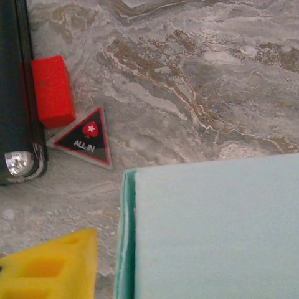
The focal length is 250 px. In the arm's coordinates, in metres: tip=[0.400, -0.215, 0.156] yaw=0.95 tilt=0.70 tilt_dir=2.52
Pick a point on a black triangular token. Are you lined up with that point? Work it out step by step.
Black triangular token: pixel (85, 139)
Going straight down, the gripper lands at: (125, 224)
Gap right in the picture ≈ -0.038 m
Gap up in the picture ≈ 0.079 m
Picture right, in the arm's axes = (cos(yaw), sin(yaw)) = (cos(0.95), sin(0.95)) = (0.582, 0.813)
Picture up, in the arm's axes = (-sin(yaw), cos(yaw)) = (-0.813, 0.582)
Move = gap right * picture right + gap up * picture up = -0.038 * (0.582, 0.813) + 0.079 * (-0.813, 0.582) = (-0.086, 0.015) m
Goal = tip + move = (0.400, -0.215) + (-0.086, 0.015) = (0.314, -0.200) m
Distance to move = sqrt((-0.086)^2 + 0.015^2) = 0.087 m
Lined up (within 0.02 m)? 0.087 >= 0.02, so no
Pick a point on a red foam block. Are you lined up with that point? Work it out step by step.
Red foam block: pixel (53, 90)
Going straight down, the gripper lands at: (125, 224)
Gap right in the picture ≈ -0.064 m
Gap up in the picture ≈ 0.118 m
Picture right, in the arm's axes = (cos(yaw), sin(yaw)) = (cos(0.95), sin(0.95)) = (0.582, 0.813)
Picture up, in the arm's axes = (-sin(yaw), cos(yaw)) = (-0.813, 0.582)
Move = gap right * picture right + gap up * picture up = -0.064 * (0.582, 0.813) + 0.118 * (-0.813, 0.582) = (-0.133, 0.017) m
Goal = tip + move = (0.400, -0.215) + (-0.133, 0.017) = (0.267, -0.198) m
Distance to move = sqrt((-0.133)^2 + 0.017^2) = 0.134 m
Lined up (within 0.02 m)? 0.134 >= 0.02, so no
